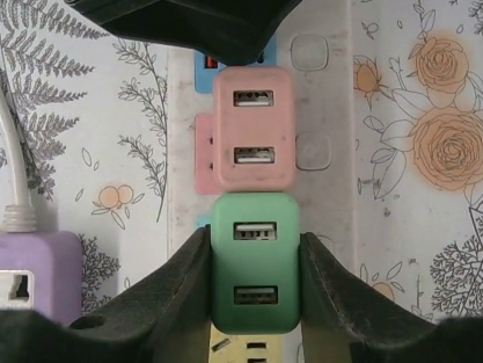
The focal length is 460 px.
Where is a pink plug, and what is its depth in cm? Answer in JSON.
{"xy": [255, 126], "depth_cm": 14.0}
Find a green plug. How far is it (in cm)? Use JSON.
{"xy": [255, 254], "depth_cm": 13.0}
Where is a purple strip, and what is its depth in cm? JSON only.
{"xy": [6, 277], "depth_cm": 18.1}
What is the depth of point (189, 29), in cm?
15.3
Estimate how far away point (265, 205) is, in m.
0.133
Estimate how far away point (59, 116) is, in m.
0.217
